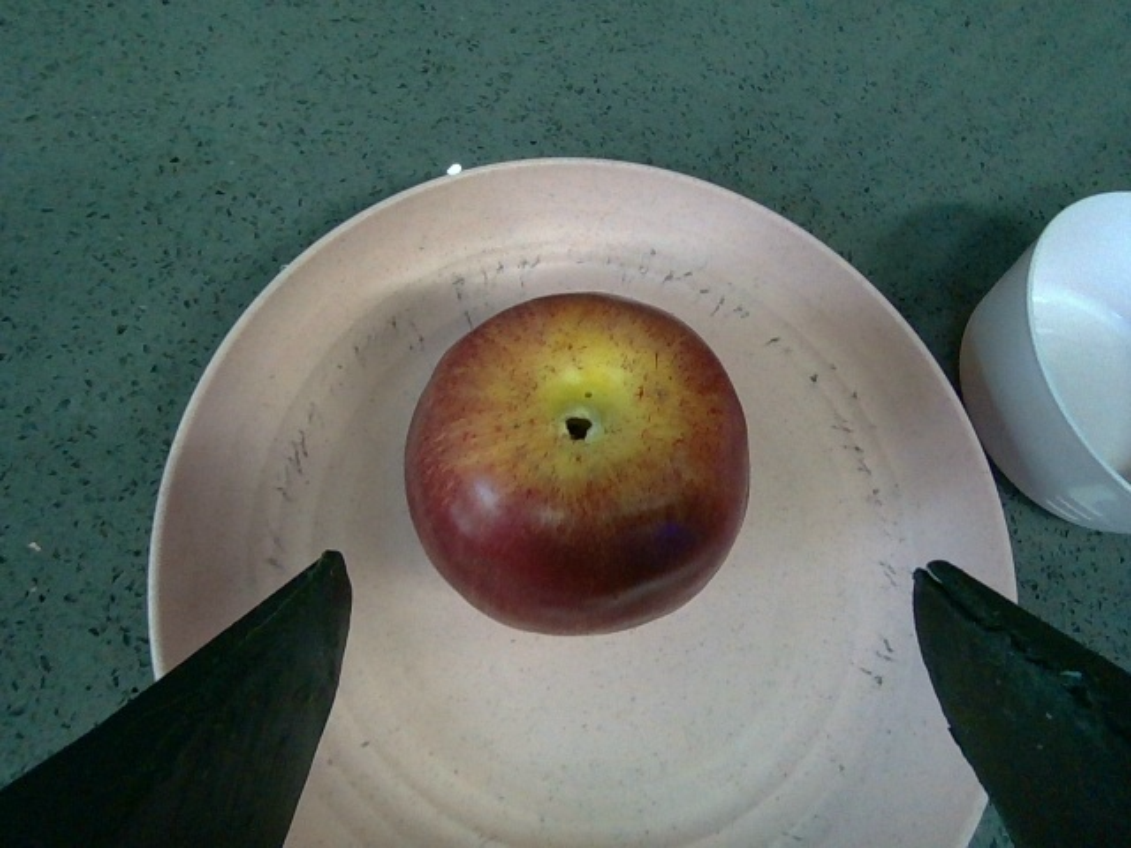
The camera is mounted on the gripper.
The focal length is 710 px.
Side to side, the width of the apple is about 7cm.
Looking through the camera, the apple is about 13cm away.
